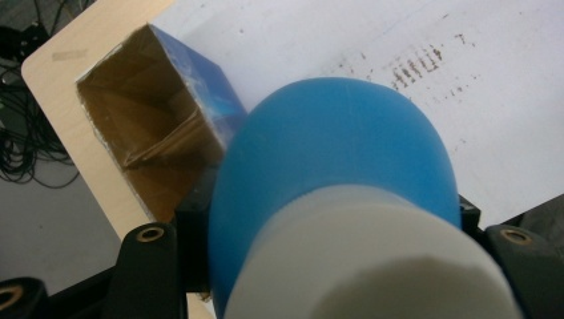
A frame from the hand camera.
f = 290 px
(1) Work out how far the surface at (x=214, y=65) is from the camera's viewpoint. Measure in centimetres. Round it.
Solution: 40 cm
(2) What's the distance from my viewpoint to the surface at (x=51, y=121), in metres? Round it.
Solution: 0.49 m
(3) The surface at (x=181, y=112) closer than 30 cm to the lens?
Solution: No
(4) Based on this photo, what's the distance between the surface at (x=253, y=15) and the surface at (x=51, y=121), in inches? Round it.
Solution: 15 in
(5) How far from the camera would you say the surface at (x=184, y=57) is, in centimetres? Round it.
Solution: 29 cm
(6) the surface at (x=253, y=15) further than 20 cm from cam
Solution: Yes
